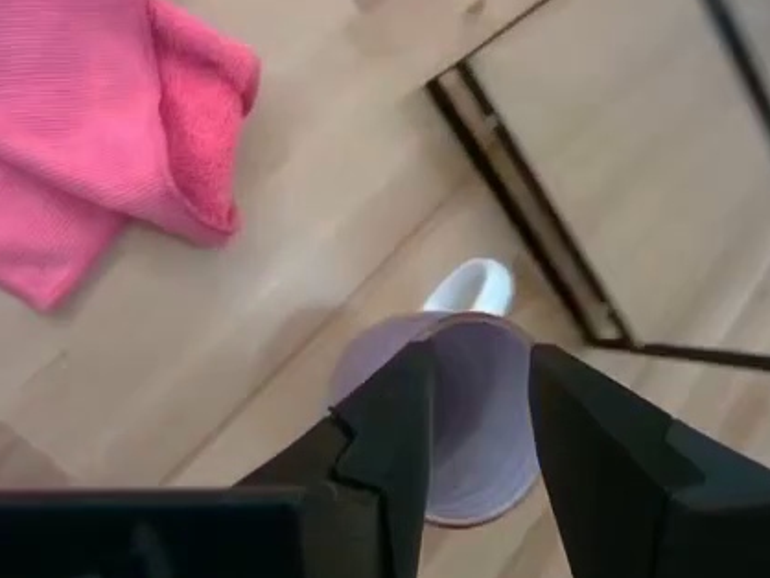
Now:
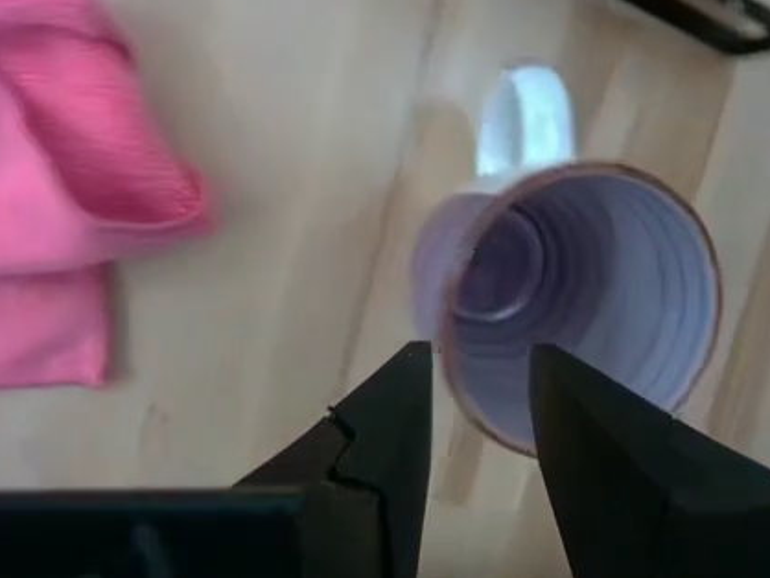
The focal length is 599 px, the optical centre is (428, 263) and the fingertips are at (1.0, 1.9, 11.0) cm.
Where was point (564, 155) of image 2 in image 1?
[499, 316]
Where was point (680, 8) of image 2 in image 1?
[572, 295]
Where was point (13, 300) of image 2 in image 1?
[35, 207]
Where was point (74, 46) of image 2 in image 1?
[219, 86]
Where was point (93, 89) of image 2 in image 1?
[213, 115]
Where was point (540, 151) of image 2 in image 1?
[484, 308]
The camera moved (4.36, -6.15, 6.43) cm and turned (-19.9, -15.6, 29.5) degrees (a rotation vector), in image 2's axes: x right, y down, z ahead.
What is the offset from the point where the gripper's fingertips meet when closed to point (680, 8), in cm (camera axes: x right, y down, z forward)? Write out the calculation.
Match in image 1: (572, 295)
Lens distortion: small
Corrected for the turn = (572, 295) rotated by (19.9, 15.6, -29.5) degrees = (710, -58)
Disparity in y = -58 - 8 = -66 px
Pixels from centre = -58 - 263 = -321 px
Depth = (focal length · move down - pixels from centre · move ahead) / disparity = (599 · (-6.15) - (-321) · 6.43) / (-66) = (-3683.85 - (-2064.03)) / (-66) = -1619.82 / (-66) = 24.5 cm
Right of the camera = (x - centre x) · depth / focal length = (680 - 428) · 24.5 / 599 = 10.3 cm
Down from the camera = (y - centre y) · depth / focal length = (8 - 263) · 24.5 / 599 = -10.4 cm
Offset = (right, down, depth) - fingertips = (10.3, -10.4, 24.5) - (1.0, 1.9, 11.0) = (9.3, -12.3, 13.5) cm
Between the fingers? no
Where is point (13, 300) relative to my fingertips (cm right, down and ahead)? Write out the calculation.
Match in image 1: (35, 207)
Lens distortion: small
Corrected for the turn = (35, 207) rotated by (19.9, 15.6, -29.5) degrees = (194, 164)
Disparity in x = 194 - 13 = 181 px
Pixels from centre = 194 - 428 = -234 px
Depth = (focal length · move right - pixels from centre · move ahead) / disparity = (599 · 4.36 - (-234) · 6.43) / 181 = (2611.64 - (-1504.62)) / 181 = 4116.26 / 181 = 22.7 cm
Right of the camera ≈ -15.9 cm
Down from the camera ≈ 1.5 cm
Offset = (right, down, depth) - fingertips = (-15.9, 1.5, 22.7) - (1.0, 1.9, 11.0) = (-16.9, -0.4, 11.7) cm
Between the fingers? no
